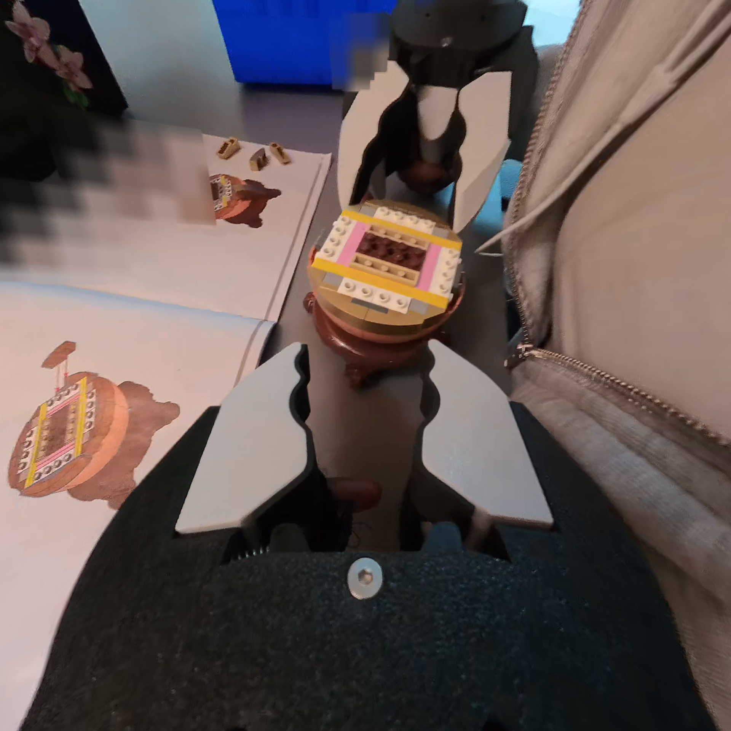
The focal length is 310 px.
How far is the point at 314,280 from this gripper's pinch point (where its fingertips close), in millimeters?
38

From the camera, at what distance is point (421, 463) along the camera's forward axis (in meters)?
0.07

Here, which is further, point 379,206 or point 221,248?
point 221,248

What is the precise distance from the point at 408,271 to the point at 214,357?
117 mm

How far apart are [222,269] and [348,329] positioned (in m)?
0.13

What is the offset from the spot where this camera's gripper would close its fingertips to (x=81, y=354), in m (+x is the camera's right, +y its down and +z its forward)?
(-0.156, 0.003, 0.024)

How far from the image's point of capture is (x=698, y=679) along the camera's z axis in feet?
0.27

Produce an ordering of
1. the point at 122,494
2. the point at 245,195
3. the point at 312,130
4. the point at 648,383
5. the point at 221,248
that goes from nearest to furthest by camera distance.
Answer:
the point at 648,383 < the point at 122,494 < the point at 221,248 < the point at 245,195 < the point at 312,130

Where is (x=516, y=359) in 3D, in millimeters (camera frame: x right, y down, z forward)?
(93, -3, 189)

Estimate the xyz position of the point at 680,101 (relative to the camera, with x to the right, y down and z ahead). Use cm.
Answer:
(11.9, -9.9, 11.6)

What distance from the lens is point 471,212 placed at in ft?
0.53

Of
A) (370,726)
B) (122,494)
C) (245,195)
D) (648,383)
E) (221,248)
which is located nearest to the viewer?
(370,726)

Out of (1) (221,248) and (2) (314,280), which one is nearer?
(2) (314,280)

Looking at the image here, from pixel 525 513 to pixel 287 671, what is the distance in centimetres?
4.9

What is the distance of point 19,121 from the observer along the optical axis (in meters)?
0.22

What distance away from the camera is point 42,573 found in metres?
0.13

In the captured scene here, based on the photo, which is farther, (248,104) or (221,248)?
(248,104)

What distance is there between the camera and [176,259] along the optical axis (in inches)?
8.46

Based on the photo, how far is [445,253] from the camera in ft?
0.50

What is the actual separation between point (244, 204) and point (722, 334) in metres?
0.29

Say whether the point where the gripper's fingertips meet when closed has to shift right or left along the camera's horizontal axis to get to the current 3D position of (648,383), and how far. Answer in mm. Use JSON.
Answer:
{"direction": "right", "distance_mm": 103}

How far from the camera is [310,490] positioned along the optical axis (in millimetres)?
72

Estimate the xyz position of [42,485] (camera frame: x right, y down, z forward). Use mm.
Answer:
(-149, 55, 141)

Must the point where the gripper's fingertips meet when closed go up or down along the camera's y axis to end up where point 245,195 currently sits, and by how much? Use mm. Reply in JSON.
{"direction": "up", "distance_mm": 132}

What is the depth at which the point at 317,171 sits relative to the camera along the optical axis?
27.9 centimetres

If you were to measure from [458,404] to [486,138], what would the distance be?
0.15 meters
